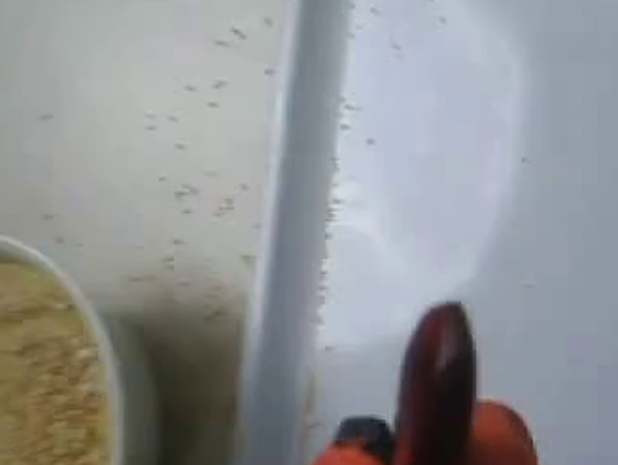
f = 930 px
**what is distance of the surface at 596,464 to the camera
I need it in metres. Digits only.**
0.242

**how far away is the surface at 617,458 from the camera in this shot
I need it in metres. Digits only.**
0.239

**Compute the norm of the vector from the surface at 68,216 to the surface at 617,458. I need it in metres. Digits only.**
0.213

